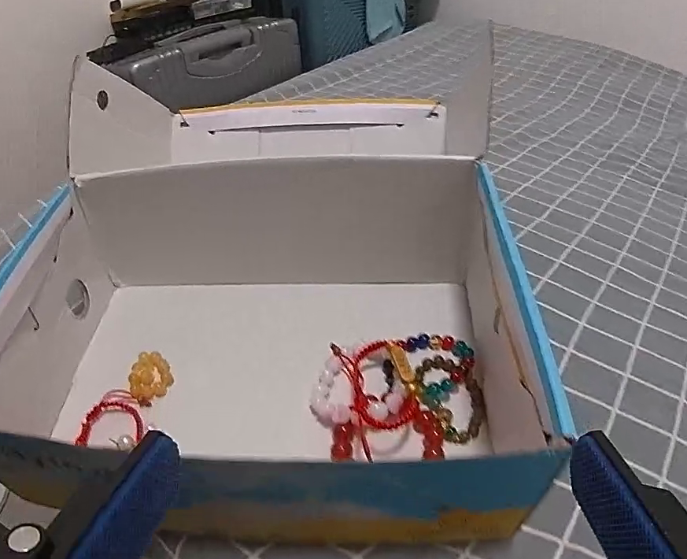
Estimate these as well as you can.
Q1. Between the open white cardboard box seen at (281, 216) and pixel (536, 193), how far is it (inches)? Round it. Number only.
A1. 13

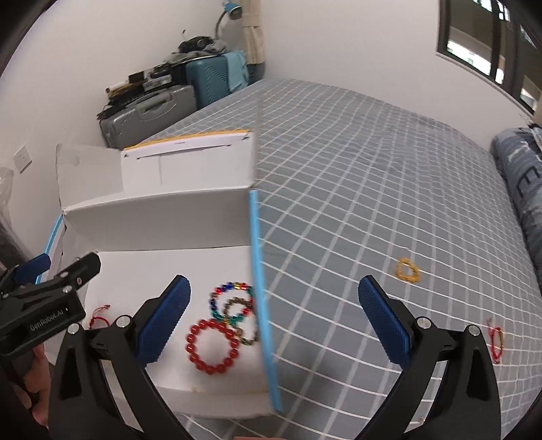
Q2. Between pixel (416, 210) and the bed seen at (373, 169), how far is it (inches)? Round it. Number only.
A2. 7

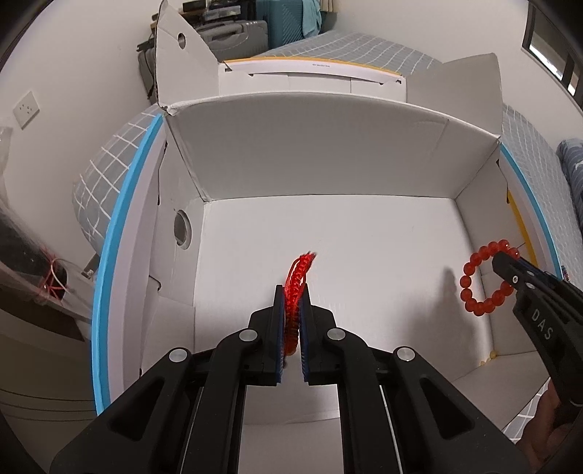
Q3. Between pixel (179, 125) and pixel (401, 376), how far is it (inches)? Round it. Number only.
A3. 8

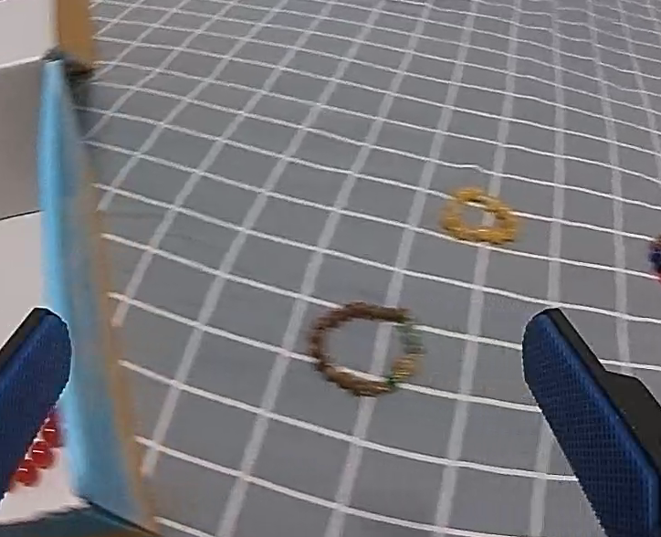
Q4. Between the bed seen at (380, 5) and pixel (482, 255), how far is it (inches)? Round it. Number only.
A4. 13

